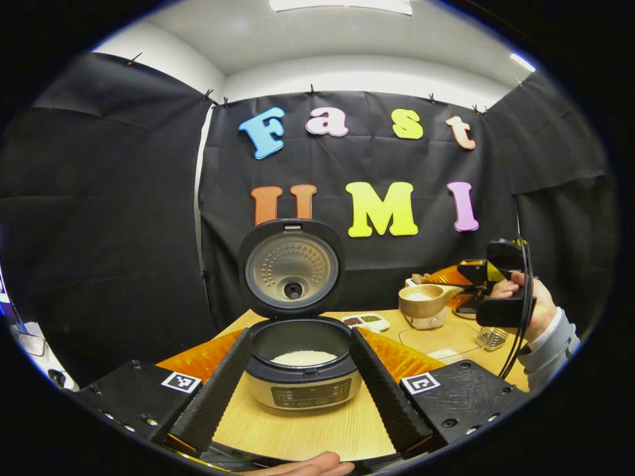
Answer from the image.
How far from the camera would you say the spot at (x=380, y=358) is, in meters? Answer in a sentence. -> Along the camera's viewing axis, the spot at (x=380, y=358) is 0.097 meters out.
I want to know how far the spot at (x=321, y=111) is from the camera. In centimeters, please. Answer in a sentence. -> From where the picture was taken, the spot at (x=321, y=111) is about 94.5 centimeters away.
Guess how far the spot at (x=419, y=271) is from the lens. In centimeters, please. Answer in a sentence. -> In this image, the depth of the spot at (x=419, y=271) is roughly 88.7 centimeters.
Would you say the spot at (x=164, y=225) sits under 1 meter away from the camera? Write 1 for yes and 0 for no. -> 1
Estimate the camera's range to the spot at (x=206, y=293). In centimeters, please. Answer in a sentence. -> In this image, the depth of the spot at (x=206, y=293) is roughly 93.4 centimeters.
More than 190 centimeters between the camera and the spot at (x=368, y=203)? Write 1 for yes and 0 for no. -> 0
